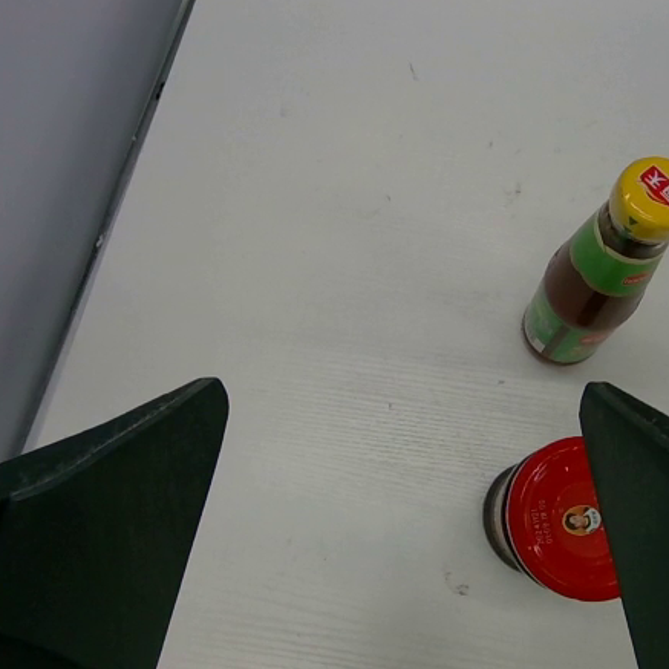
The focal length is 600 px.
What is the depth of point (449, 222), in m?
0.431
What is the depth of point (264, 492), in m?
0.373
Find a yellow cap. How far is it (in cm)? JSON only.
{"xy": [654, 202], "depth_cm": 22.2}
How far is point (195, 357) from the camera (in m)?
0.399
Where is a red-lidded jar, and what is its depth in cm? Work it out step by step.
Pixel: (542, 519)
Endpoints: (527, 457), (560, 593)
Apparent span = √((560 − 527)² + (593 − 457)²) = 140 px
True span ≈ 5.4 cm
Distance from the camera = focal length × true span / apparent span = 600 × 5.4 / 140 = 23.1 cm
